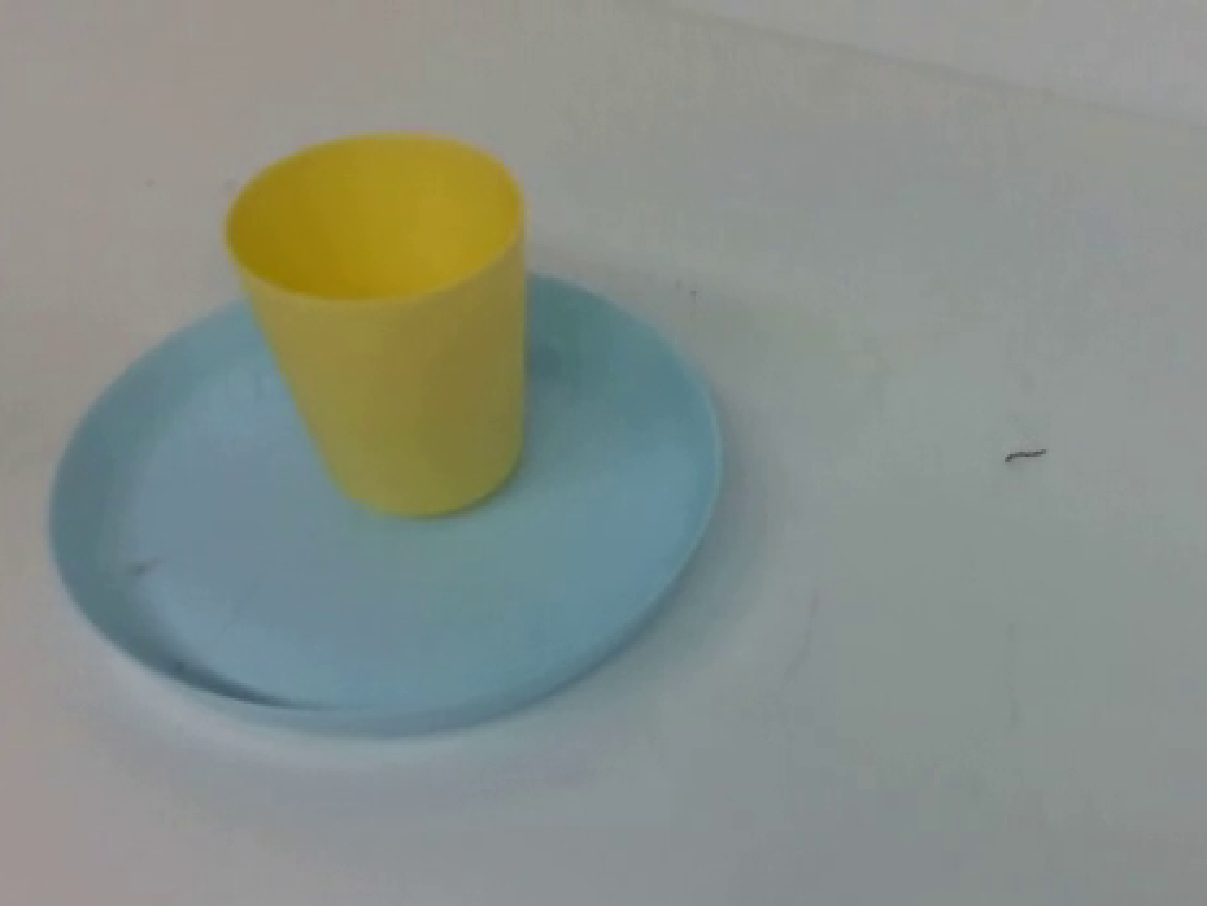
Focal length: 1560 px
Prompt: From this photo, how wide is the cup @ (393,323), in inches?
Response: Just about 2.7 inches.

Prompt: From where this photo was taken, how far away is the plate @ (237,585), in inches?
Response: About 17.3 inches.

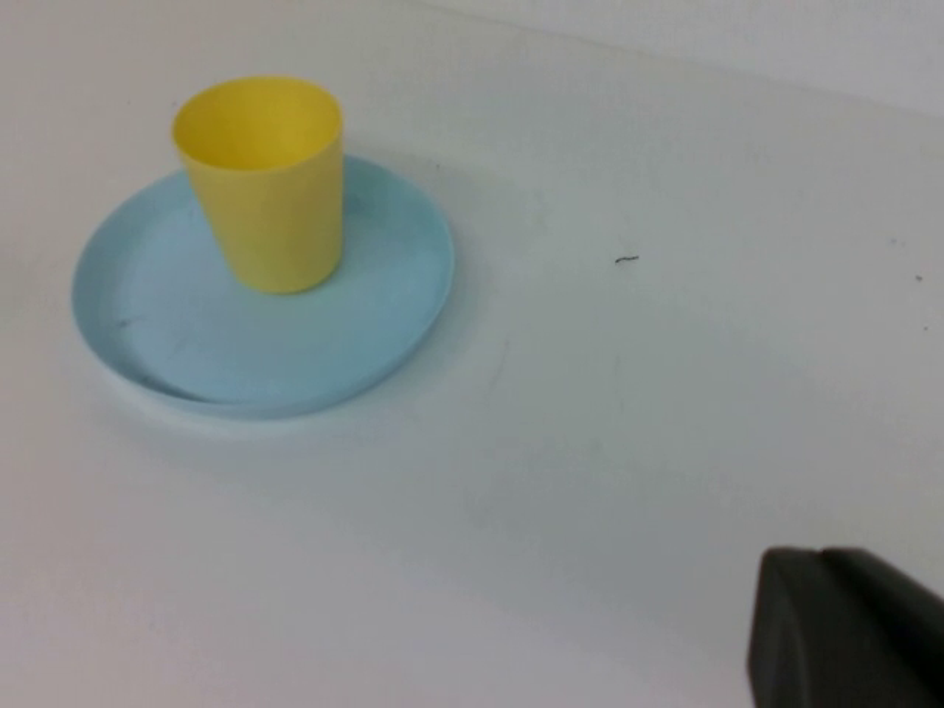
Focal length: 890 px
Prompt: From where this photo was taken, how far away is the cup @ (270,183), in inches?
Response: About 15.3 inches.

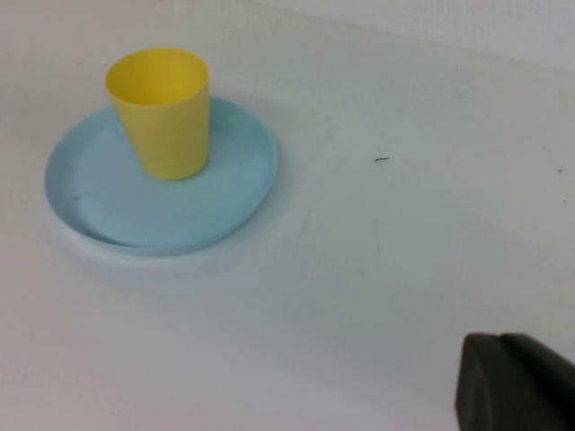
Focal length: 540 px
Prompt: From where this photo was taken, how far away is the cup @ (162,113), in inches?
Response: About 15.3 inches.

